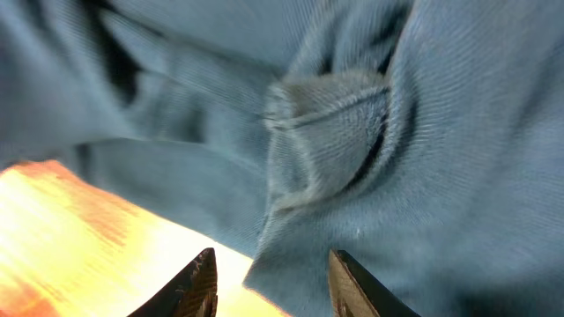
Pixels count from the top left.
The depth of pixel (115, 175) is 0.18 meters.
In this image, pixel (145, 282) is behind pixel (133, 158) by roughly 0.03 meters.
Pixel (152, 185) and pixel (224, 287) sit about 0.08 meters from each other.
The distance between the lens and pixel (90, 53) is 0.11 meters.
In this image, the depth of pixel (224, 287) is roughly 0.18 meters.
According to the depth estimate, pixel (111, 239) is 0.21 meters from the camera.
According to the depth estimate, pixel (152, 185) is 0.17 meters from the camera.
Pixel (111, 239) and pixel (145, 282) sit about 0.04 meters from each other.
